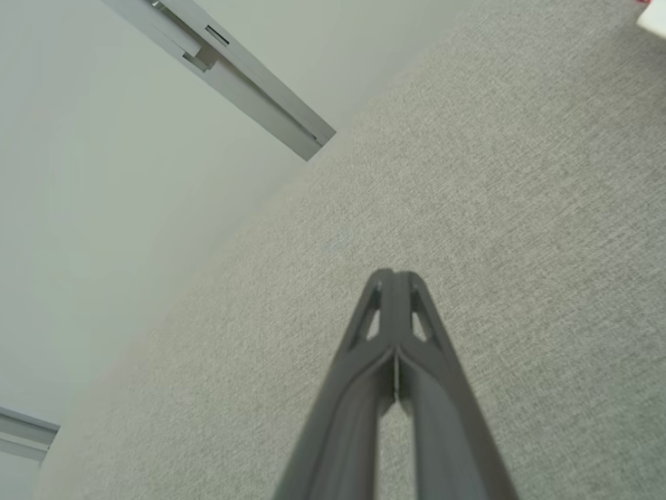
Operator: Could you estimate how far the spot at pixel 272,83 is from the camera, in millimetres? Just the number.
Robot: 688
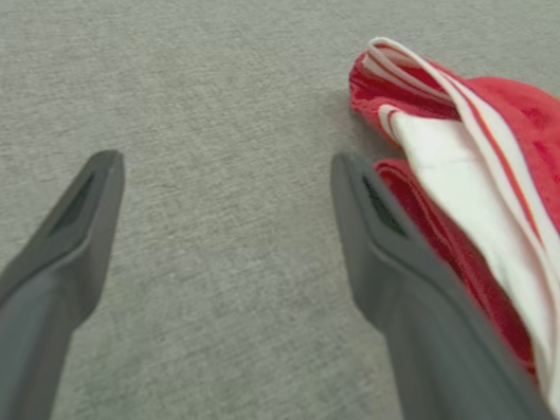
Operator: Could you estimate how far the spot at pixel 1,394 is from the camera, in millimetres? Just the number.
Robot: 60
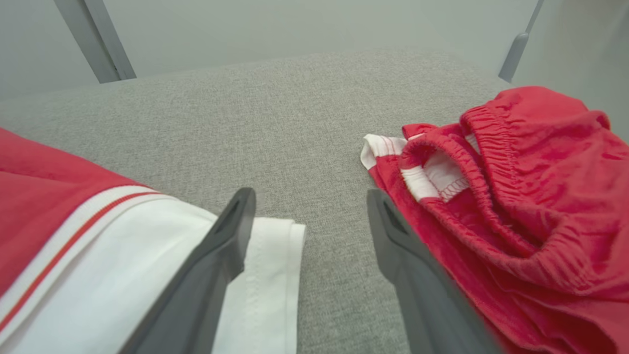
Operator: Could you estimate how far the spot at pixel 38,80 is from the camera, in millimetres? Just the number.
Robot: 504
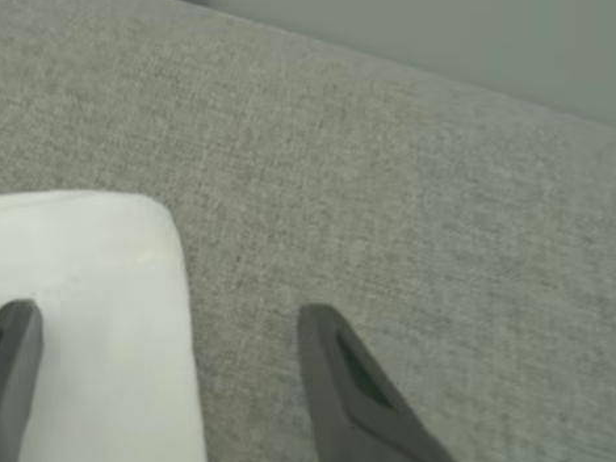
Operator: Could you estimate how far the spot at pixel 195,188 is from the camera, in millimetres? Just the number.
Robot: 136
